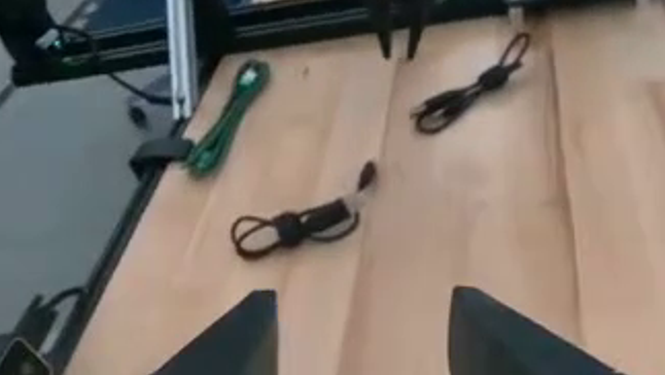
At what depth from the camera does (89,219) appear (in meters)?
1.944

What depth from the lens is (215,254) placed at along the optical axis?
1.643ft

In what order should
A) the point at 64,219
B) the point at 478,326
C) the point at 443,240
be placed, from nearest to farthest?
the point at 478,326
the point at 443,240
the point at 64,219

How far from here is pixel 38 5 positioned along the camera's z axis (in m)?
0.769

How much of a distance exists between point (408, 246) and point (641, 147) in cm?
17.7

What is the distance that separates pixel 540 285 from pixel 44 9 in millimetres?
654

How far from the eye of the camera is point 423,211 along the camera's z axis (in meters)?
0.480

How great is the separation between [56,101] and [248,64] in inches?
85.51

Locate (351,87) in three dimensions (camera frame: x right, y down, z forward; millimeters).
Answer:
(16, -92, 624)

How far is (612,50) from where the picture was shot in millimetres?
564

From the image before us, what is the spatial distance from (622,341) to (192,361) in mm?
346

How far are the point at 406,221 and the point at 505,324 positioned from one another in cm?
38.7

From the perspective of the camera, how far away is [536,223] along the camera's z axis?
44.5cm

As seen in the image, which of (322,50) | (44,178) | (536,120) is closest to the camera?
(536,120)

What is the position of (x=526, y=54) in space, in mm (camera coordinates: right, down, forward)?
(168, -115, 591)

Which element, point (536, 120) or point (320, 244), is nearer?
point (320, 244)

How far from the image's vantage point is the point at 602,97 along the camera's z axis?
0.522m

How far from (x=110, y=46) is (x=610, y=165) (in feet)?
1.919

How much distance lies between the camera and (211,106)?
0.663m

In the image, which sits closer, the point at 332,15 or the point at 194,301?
the point at 194,301

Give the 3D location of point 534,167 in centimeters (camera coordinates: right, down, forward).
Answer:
(14.3, -1.4, 48.4)

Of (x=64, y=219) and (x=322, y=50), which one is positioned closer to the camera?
(x=322, y=50)

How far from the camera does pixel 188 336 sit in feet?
1.466
